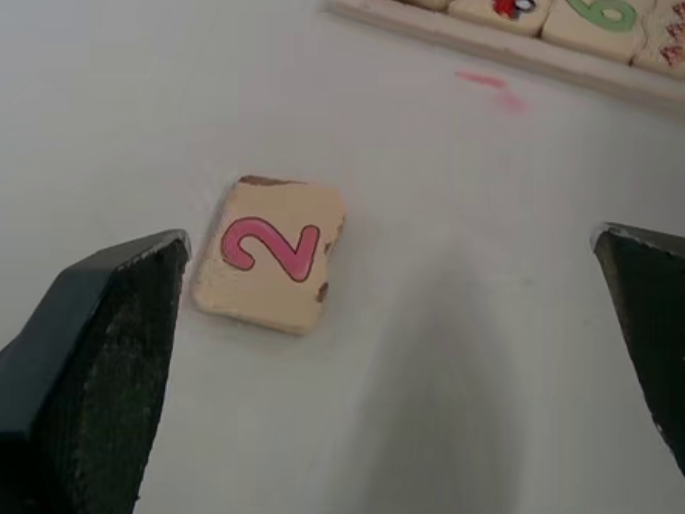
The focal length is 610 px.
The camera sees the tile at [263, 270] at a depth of 0.13 m.
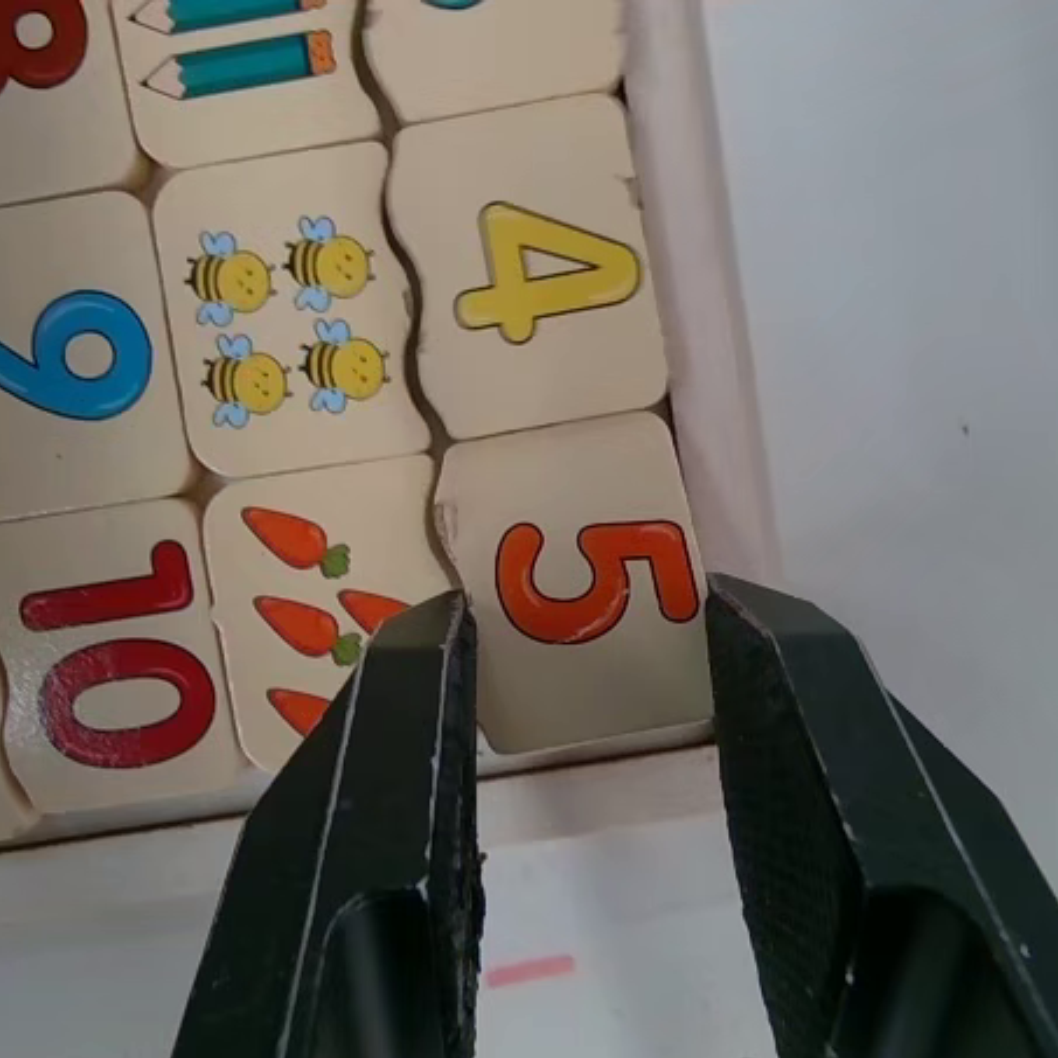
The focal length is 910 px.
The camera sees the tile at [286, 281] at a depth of 0.10 m.
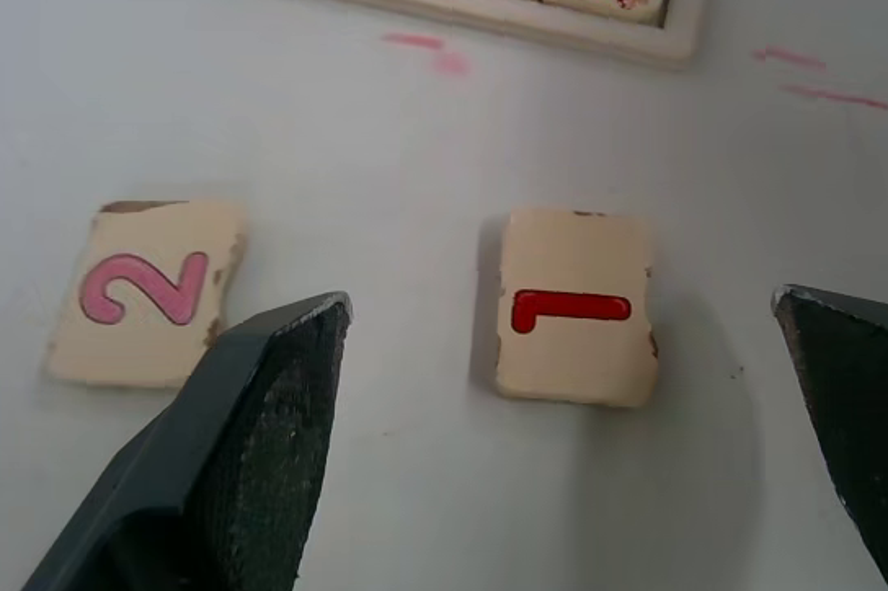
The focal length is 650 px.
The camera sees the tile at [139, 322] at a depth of 0.11 m.
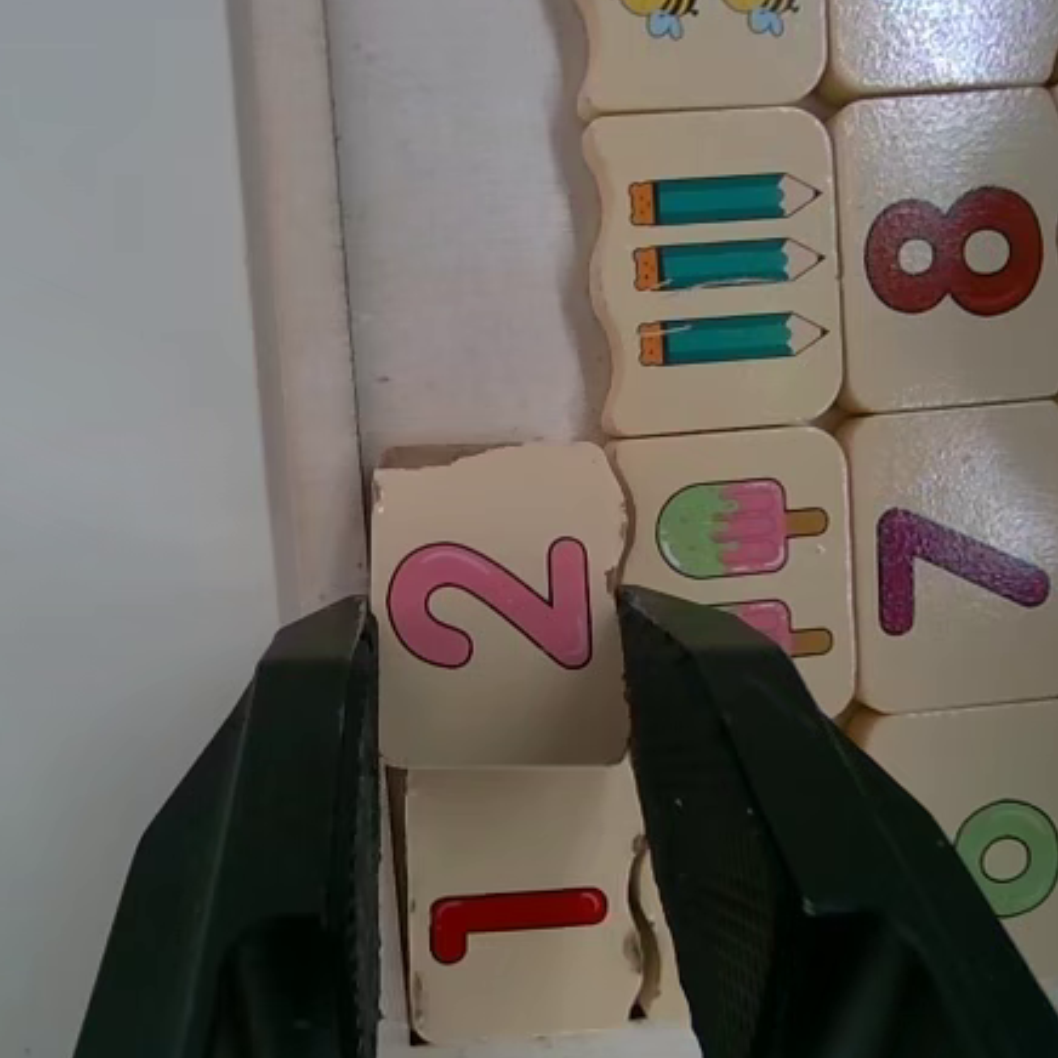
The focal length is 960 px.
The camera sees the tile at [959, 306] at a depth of 0.11 m.
